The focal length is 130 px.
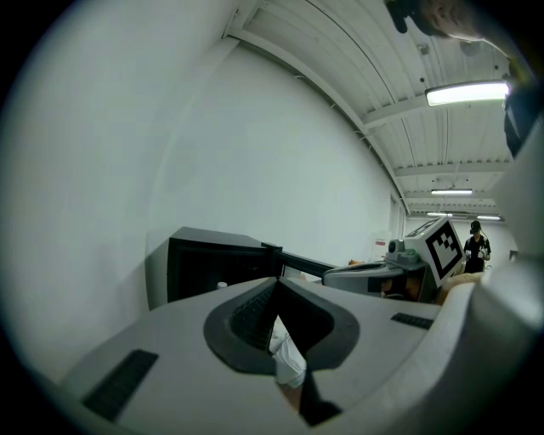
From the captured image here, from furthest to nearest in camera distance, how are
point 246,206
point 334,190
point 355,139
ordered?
point 355,139, point 334,190, point 246,206

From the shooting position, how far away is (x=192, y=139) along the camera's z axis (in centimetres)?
57.7

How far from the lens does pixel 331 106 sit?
126.0 centimetres

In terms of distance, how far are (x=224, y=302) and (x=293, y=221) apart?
0.916 meters

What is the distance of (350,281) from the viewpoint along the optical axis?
0.140m

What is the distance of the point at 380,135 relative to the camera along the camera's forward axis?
161.5 cm

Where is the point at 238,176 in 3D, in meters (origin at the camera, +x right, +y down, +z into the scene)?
(-0.216, -0.239, 0.737)

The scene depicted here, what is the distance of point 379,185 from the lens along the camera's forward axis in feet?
6.949

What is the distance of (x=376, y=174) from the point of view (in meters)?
2.010

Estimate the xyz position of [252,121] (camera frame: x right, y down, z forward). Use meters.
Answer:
(-0.154, -0.646, 0.759)

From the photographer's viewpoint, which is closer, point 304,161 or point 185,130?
point 185,130

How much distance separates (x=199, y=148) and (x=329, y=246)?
135.1 centimetres

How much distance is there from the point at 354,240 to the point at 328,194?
826mm

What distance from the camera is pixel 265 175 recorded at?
32.77 inches

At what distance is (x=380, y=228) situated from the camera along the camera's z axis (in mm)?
2222

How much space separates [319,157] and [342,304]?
1.264 meters

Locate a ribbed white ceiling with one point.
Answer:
[357, 60]

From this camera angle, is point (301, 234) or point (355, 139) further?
point (355, 139)
